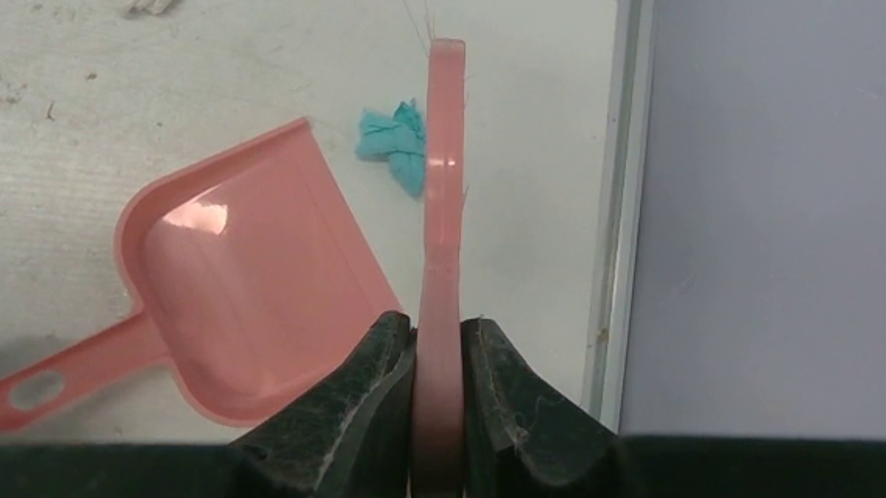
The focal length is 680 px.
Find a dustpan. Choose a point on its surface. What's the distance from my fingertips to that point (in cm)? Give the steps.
Where the fingertips would meet: pixel (436, 324), depth ≈ 14.9 cm
Dustpan: pixel (249, 273), depth ≈ 37.7 cm
Forward = object depth - fingertip depth = 37.7 - 14.9 = 22.8 cm
Right of the fingertips ≈ -10.8 cm
Down from the fingertips ≈ -0.1 cm
Straight-line distance = √(forward² + right² + down²) = √(22.8² + (-10.8)² + (-0.1)²) = 25.2 cm
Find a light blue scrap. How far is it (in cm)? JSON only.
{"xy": [393, 134], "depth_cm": 39.4}
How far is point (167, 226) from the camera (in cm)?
36.7
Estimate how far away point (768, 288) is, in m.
0.366
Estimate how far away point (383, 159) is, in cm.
40.6
